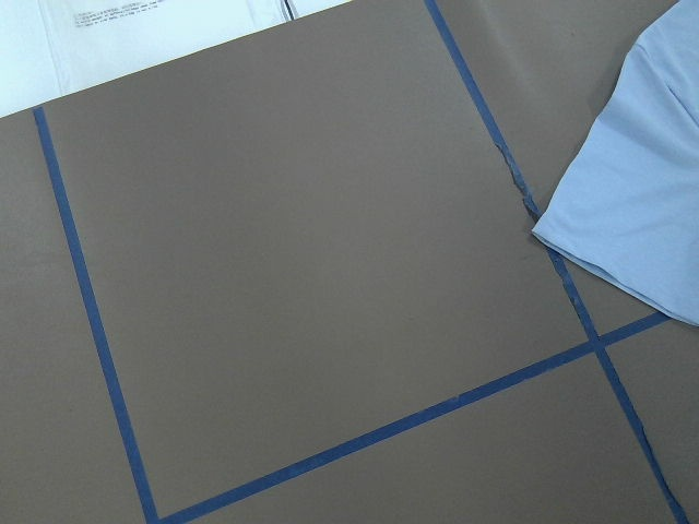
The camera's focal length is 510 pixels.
So how far away from us is the point at (557, 320) in this picture, in cm?
Answer:
Around 45 centimeters.
From the viewpoint of this shot, is the point at (175, 301) under 26 centimeters away?
Answer:
No.
How far would I have to move to get from the point at (425, 421) to the point at (175, 301) in a straight line, in cm?
Answer:
Around 24 centimeters.
How far into the scene is the point at (662, 285), counting from the camera, in cm?
Answer:
Around 46 centimeters.
Tell me the distance between the point at (144, 218) and the point at (135, 278). Give it in cm.
Answer:
Around 6 centimeters.
please estimate depth for the point at (135, 278)
Give it in cm.
Answer:
Around 45 centimeters.
